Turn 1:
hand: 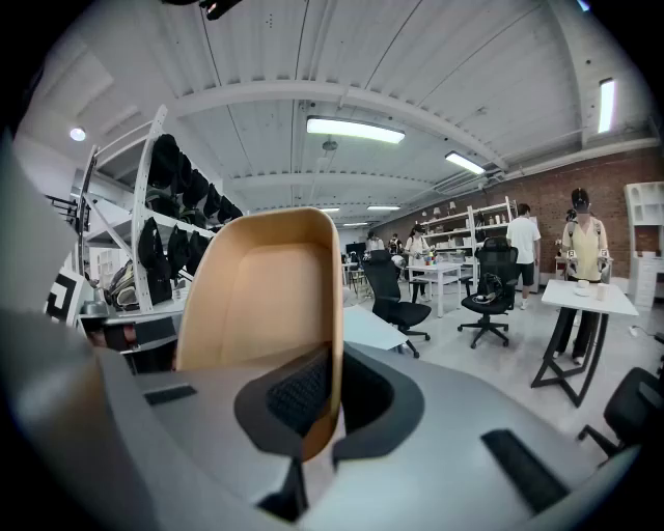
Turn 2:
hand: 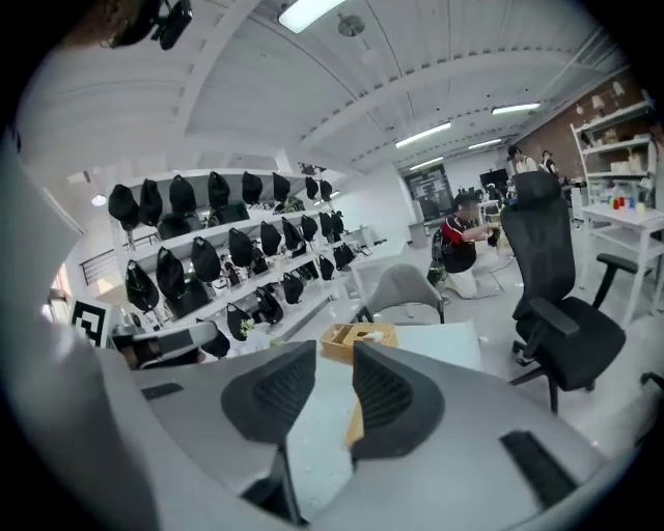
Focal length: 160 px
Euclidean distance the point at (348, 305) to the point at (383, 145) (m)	4.0
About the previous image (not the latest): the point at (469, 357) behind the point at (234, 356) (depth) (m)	1.1
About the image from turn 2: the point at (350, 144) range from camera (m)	3.0
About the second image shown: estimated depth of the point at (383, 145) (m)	3.4
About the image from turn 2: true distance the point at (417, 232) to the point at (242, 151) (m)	4.4
